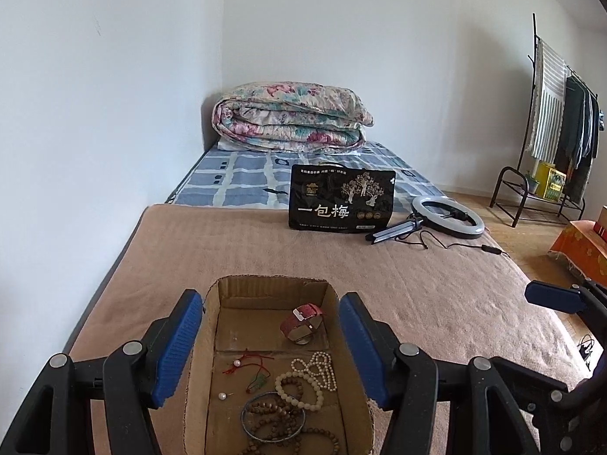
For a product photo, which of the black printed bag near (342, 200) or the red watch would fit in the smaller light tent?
the red watch
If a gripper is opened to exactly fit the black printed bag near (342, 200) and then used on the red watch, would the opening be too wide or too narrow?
too wide
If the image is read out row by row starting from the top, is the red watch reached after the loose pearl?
no
